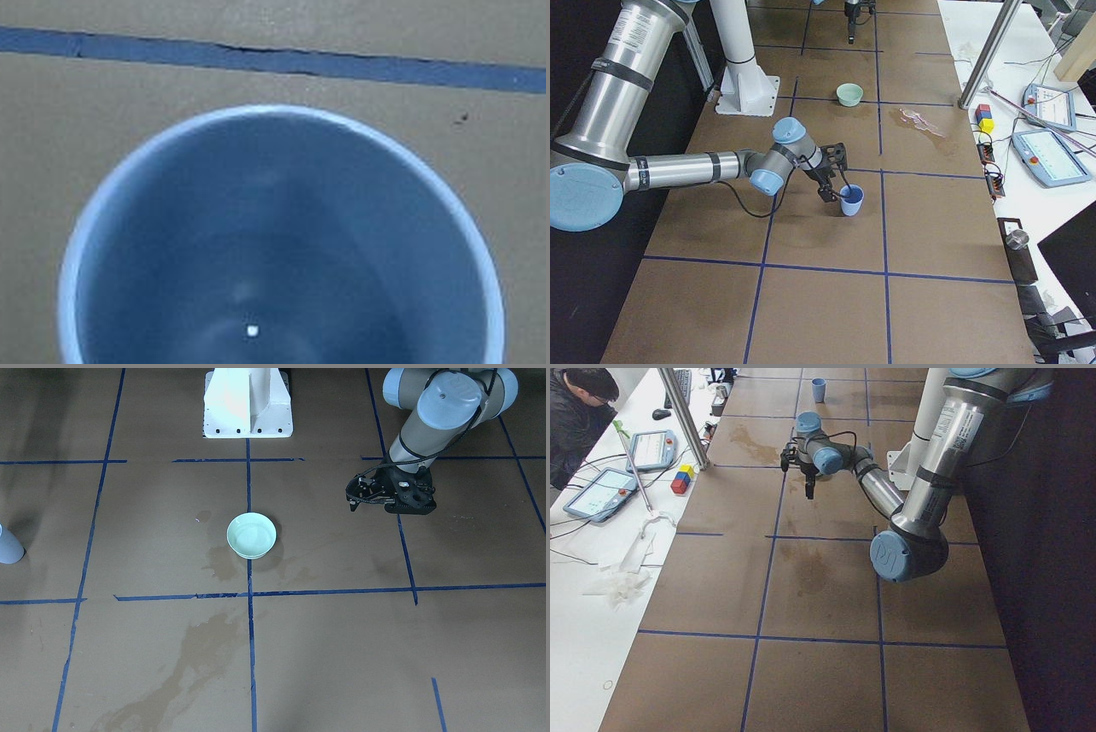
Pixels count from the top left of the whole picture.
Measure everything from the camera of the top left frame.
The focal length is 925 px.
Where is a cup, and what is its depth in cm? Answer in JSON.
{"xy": [282, 323], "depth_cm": 25.0}
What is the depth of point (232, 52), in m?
0.315
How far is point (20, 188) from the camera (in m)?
0.292
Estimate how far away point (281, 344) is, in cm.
25.3
